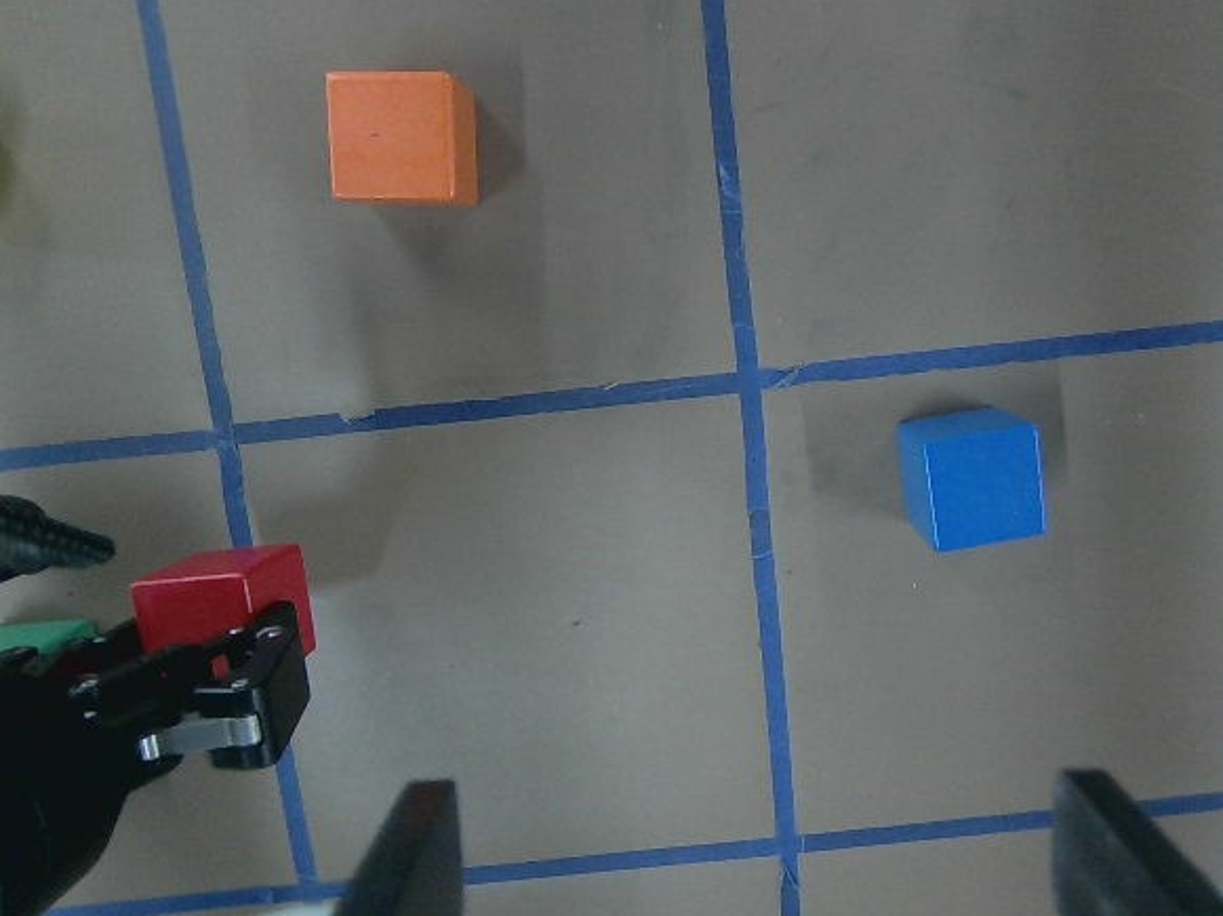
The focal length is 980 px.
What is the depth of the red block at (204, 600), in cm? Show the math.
True size ≈ 6.6 cm
Endpoints: (133, 600), (308, 600)
Apparent size = 308 − 133 = 175 px
Distance = focal length × true size ÷ apparent size = 980 × 6.6 ÷ 175 = 37.0 cm
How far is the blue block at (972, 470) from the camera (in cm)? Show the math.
True size ≈ 6.0 cm
Endpoints: (964, 413), (984, 544)
Apparent size = √((984 − 964)² + (544 − 413)²) = 133 px
Distance = focal length × true size ÷ apparent size = 980 × 6.0 ÷ 133 = 44.2 cm
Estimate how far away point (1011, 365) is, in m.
0.453
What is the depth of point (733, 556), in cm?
46.9
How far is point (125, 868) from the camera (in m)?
0.498
